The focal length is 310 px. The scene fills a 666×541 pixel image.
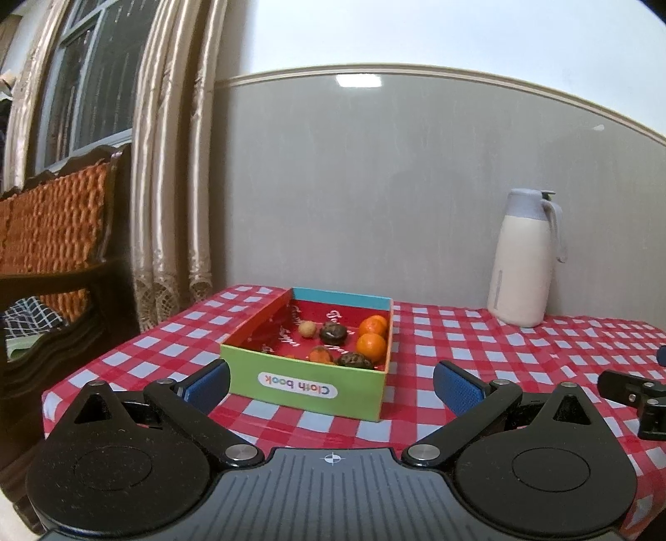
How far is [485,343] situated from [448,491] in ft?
1.56

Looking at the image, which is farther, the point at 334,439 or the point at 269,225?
the point at 269,225

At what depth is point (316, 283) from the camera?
29.20 inches

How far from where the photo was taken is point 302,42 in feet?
2.04

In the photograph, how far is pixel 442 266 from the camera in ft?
2.19

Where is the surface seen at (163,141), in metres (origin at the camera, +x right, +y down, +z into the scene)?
(-0.388, -0.334, 0.580)

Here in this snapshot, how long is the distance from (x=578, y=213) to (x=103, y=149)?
52.49 inches

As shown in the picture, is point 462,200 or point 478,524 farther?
point 462,200

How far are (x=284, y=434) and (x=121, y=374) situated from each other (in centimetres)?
22.3

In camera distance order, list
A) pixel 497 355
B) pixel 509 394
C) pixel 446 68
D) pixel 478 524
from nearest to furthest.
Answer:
pixel 478 524, pixel 509 394, pixel 497 355, pixel 446 68

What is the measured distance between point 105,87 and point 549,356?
6.522 ft

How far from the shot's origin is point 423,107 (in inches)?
23.35

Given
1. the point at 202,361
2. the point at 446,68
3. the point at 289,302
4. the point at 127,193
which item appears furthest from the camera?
the point at 127,193

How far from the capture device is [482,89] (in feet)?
1.80

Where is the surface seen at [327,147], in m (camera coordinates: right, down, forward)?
(-0.013, -0.318, 0.663)

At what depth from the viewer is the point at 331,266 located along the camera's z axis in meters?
0.72

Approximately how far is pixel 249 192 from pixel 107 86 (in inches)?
50.33

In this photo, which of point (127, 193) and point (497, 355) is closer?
point (497, 355)

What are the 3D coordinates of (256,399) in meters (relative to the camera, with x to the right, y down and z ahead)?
(-0.079, 0.116, 0.300)

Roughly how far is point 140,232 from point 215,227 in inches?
8.13

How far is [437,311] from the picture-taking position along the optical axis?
0.60 metres

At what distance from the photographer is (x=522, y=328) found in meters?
0.52

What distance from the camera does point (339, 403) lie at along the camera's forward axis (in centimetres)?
27.9
